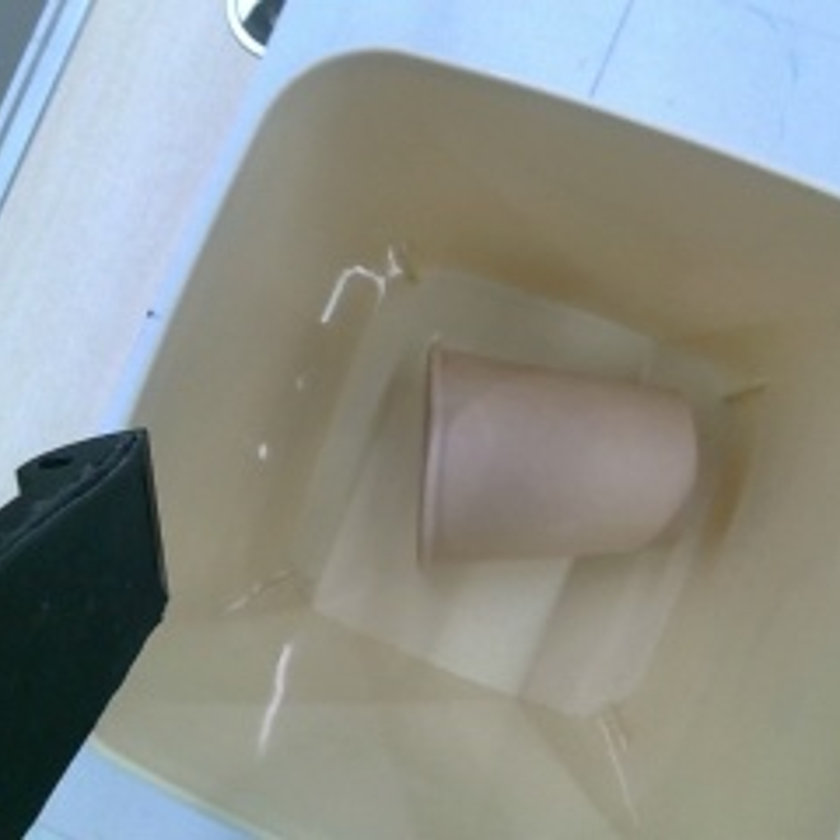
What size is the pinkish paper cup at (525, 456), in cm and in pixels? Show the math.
Actual span ≈ 8.5 cm
Edges: (425, 456), (698, 456)
Span in pixels = 698 − 425 = 273 px
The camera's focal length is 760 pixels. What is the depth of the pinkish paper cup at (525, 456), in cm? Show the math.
Depth = focal length × actual span ÷ span in pixels = 760 × 8.5 ÷ 273 = 23.7 cm
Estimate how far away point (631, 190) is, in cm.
18.0
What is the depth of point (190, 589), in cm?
20.9
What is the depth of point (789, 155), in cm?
29.4
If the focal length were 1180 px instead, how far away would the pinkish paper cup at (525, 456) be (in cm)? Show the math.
Depth = focal length × actual span ÷ span in pixels = 1180 × 8.5 ÷ 273 = 36.7 cm
